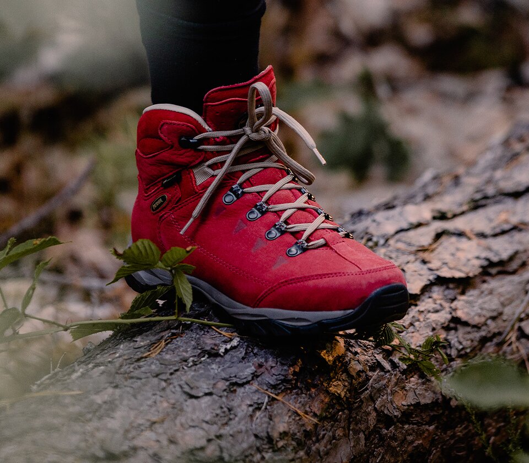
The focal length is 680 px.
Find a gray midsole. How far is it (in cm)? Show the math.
Pixel: (238, 306)
Edge pixels: (132, 275), (352, 311)
Apparent span = sqrt((352 - 132)^2 + (311 - 275)^2) = 223 px
True span ≈ 20.6 cm
Depth = focal length * true span / apparent span = 680 * 20.6 / 223 = 62.8 cm
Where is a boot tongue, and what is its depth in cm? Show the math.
Pixel: (233, 102)
Edge pixels: (205, 121), (273, 74)
Apparent span = sqrt((273 - 205)^2 + (121 - 74)^2) = 83 px
True span ≈ 7.7 cm
Depth = focal length * true span / apparent span = 680 * 7.7 / 83 = 63.1 cm
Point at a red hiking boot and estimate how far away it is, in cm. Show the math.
Pixel: (253, 219)
Edge pixels: (147, 108), (359, 327)
Apparent span = sqrt((359 - 147)^2 + (327 - 108)^2) = 305 px
True span ≈ 28.7 cm
Depth = focal length * true span / apparent span = 680 * 28.7 / 305 = 64.0 cm
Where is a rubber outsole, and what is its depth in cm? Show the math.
Pixel: (356, 317)
Edge pixels: (125, 279), (405, 315)
Apparent span = sqrt((405 - 125)^2 + (315 - 279)^2) = 282 px
True span ≈ 24.3 cm
Depth = focal length * true span / apparent span = 680 * 24.3 / 282 = 58.6 cm
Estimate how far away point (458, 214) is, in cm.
91.5
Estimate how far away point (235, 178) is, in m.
0.661
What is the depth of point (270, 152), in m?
0.683
